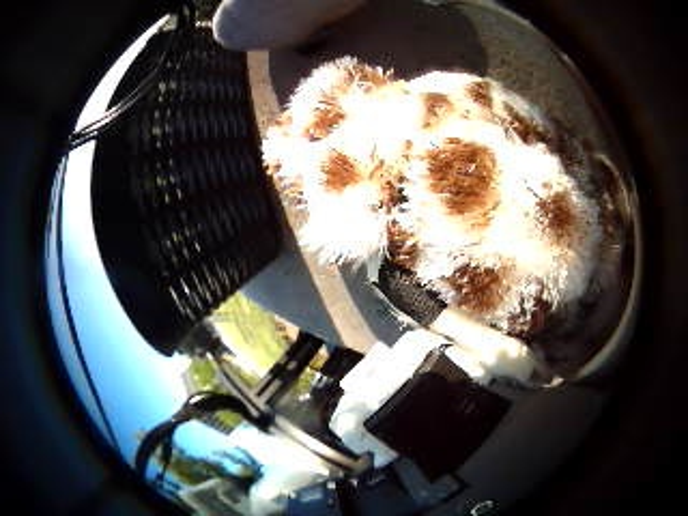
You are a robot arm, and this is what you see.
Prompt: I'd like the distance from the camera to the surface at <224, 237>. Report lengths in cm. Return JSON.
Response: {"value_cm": 10.4}

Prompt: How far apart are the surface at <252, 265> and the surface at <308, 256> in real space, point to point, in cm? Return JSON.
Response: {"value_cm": 5.4}

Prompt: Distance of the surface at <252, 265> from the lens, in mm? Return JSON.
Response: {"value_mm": 135}

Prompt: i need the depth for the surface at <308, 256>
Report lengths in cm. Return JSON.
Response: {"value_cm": 16.1}

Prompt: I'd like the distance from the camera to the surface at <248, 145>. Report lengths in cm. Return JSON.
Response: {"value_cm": 11.2}

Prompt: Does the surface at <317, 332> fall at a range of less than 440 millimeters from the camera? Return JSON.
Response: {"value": true}

